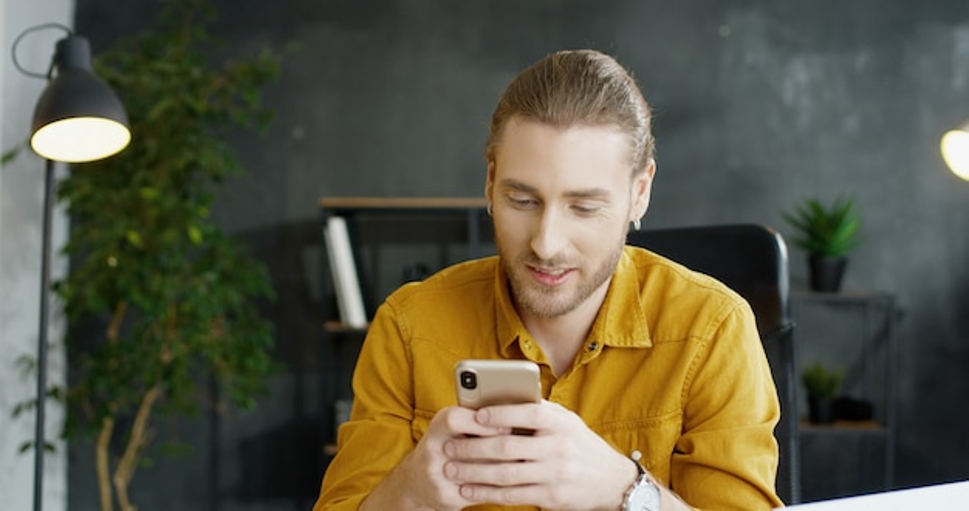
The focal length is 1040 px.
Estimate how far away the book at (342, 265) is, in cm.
340.4
